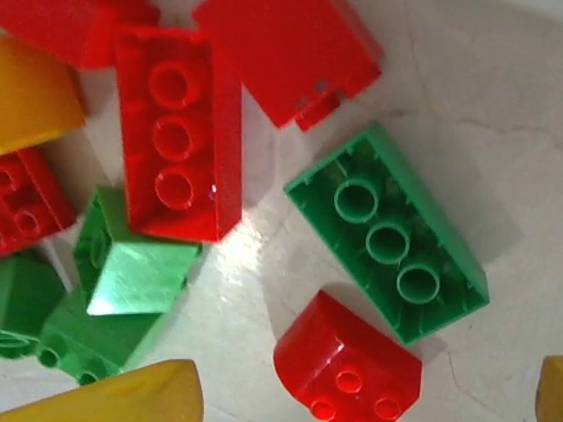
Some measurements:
**Is the claim 'the green brick at x=4, y=301 is not on the left side of the photo' correct?**
no

**Would turning the camera to the left make the green brick at x=4, y=301 drift toward the edge of the frame?**
no

